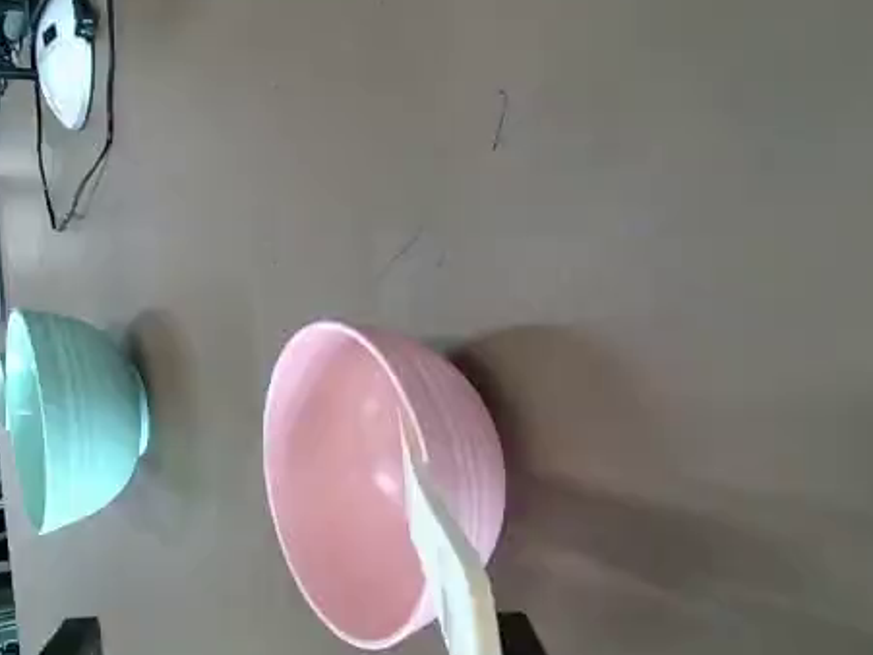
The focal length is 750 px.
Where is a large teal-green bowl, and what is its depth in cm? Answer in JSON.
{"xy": [76, 398], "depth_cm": 59.7}
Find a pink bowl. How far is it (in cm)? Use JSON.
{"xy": [343, 380], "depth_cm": 31.6}
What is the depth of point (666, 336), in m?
0.218
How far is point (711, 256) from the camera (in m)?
0.204
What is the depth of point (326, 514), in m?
0.323
